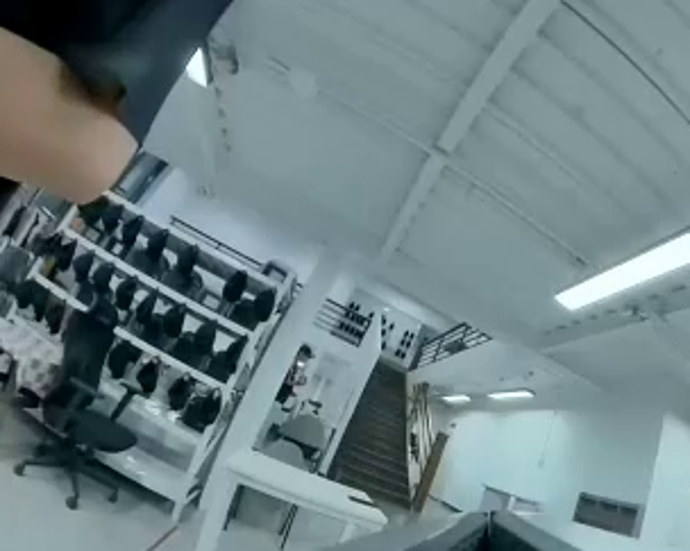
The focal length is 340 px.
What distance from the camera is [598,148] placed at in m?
1.526

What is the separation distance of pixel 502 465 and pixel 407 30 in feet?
17.269

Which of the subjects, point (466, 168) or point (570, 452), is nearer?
point (466, 168)

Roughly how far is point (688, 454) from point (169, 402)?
5.046 m

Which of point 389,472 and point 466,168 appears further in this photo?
point 389,472

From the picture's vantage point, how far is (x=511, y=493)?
3.757 m

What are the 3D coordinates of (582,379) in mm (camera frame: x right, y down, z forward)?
(2763, 1206, 3279)

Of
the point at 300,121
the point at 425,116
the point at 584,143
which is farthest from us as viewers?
the point at 300,121

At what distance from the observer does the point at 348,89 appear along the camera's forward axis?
2.261m

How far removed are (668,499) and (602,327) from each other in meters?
2.134

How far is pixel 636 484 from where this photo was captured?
2.146m

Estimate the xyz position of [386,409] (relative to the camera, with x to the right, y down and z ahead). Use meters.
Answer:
(0.514, 1.877, 4.669)

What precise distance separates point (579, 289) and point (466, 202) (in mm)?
1065

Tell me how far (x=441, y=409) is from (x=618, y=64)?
17.275 feet

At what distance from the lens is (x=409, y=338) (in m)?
5.089

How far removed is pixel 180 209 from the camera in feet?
25.125

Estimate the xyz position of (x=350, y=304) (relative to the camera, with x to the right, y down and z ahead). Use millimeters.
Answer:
(83, 471, 5737)

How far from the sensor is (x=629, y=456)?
7.857 ft

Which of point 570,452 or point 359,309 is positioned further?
point 359,309

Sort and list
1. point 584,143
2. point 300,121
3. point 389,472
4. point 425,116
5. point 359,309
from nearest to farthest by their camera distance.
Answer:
1. point 584,143
2. point 425,116
3. point 300,121
4. point 389,472
5. point 359,309

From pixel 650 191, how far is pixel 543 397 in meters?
3.807

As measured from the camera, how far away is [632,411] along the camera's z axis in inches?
105.06

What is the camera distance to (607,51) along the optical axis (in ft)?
3.790
